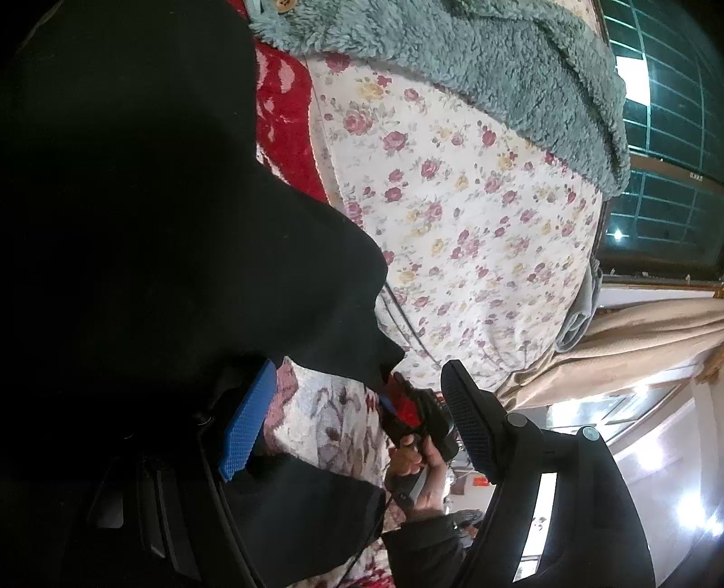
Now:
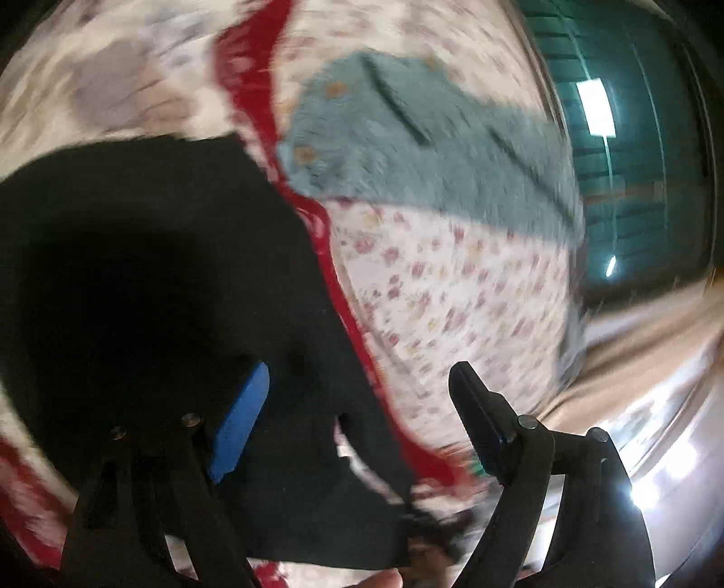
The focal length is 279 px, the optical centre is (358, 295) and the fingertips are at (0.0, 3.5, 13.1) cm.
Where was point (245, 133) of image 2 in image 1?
out of view
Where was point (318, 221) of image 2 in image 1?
[290, 77]
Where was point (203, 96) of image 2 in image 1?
out of view
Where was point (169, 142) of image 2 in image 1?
out of view
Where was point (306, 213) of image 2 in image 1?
[270, 61]
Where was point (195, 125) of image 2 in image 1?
out of view
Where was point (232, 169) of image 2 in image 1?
out of view
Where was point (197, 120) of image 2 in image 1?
out of view
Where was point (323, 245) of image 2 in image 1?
[295, 112]
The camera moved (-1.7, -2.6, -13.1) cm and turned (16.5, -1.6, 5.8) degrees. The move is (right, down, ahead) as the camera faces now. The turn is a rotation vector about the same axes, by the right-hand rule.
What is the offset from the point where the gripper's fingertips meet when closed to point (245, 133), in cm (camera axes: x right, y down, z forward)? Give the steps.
In image 1: out of view, so can't triangulate
Depth by eye ≈ 22.9 cm
Right of the camera ≈ -11.3 cm
Down from the camera ≈ -16.3 cm
From the fingertips = (right, down, depth) - fingertips = (-11.3, -16.3, 22.9) - (0.0, 3.5, 13.1) = (-11.3, -19.8, 9.8) cm
Between the fingers? no
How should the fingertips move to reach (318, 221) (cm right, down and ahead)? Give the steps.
In image 1: (290, 77)
Lens distortion: too large to triangulate
Depth by eye ≈ 33.6 cm
Right of the camera ≈ -5.0 cm
Down from the camera ≈ -9.2 cm
From the fingertips = (right, down, depth) - fingertips = (-5.0, -9.2, 33.6) - (0.0, 3.5, 13.1) = (-5.0, -12.7, 20.5) cm
Between the fingers? no
